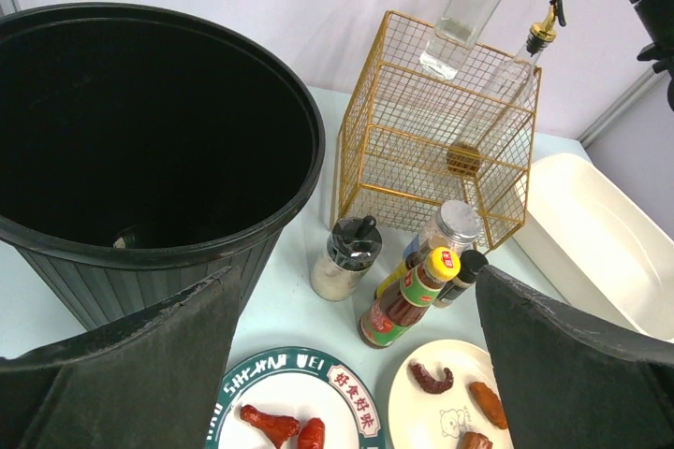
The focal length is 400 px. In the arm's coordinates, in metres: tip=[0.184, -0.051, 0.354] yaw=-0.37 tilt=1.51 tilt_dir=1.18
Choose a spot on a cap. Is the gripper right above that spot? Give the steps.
Cap: at (443, 266)
Going straight down, the gripper lands at: (255, 432)
Offset right in the picture: about 0.139 m
Offset up in the picture: about 0.124 m
Picture right, in the arm's axes = (cos(yaw), sin(yaw)) = (cos(-0.37), sin(-0.37)) = (0.932, -0.362)
Picture up, in the arm's axes = (-sin(yaw), cos(yaw)) = (0.362, 0.932)
Move = offset right * picture right + offset up * picture up = 0.139 * (0.932, -0.362) + 0.124 * (0.362, 0.932) = (0.174, 0.065) m
New position = tip + move = (0.184, -0.051) + (0.174, 0.065) = (0.358, 0.014) m
Length of the move = sqrt(0.174^2 + 0.065^2) = 0.186 m
Lined up (within 0.02 m)? 0.186 >= 0.02, so no
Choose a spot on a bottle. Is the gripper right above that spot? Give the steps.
Bottle: at (399, 308)
Going straight down, the gripper lands at: (255, 432)
Offset right in the picture: about 0.128 m
Offset up in the picture: about 0.115 m
Picture right, in the arm's axes = (cos(yaw), sin(yaw)) = (cos(-0.37), sin(-0.37)) = (0.932, -0.362)
Picture up, in the arm's axes = (-sin(yaw), cos(yaw)) = (0.362, 0.932)
Move = offset right * picture right + offset up * picture up = 0.128 * (0.932, -0.362) + 0.115 * (0.362, 0.932) = (0.161, 0.061) m
New position = tip + move = (0.184, -0.051) + (0.161, 0.061) = (0.345, 0.010) m
Length of the move = sqrt(0.161^2 + 0.061^2) = 0.172 m
Lined up (within 0.02 m)? 0.172 >= 0.02, so no
